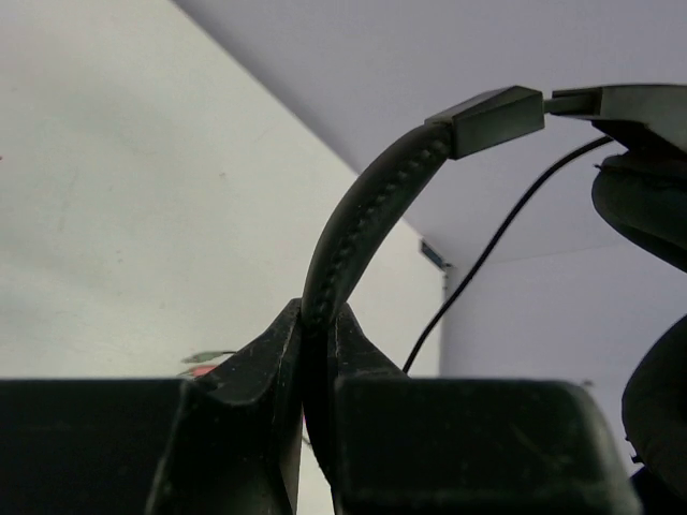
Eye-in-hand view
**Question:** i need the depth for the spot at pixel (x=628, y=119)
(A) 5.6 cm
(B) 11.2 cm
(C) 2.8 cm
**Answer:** B

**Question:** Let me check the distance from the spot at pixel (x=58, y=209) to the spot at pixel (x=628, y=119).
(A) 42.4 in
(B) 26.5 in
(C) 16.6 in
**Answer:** C

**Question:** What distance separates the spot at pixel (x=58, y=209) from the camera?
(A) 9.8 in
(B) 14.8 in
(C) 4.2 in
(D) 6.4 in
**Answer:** B

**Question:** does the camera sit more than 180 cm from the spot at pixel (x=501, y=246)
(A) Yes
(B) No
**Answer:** B

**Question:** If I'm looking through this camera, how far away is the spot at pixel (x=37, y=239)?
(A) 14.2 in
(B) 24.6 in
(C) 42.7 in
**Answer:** A

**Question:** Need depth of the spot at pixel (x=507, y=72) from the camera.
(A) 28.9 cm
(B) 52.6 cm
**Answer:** B

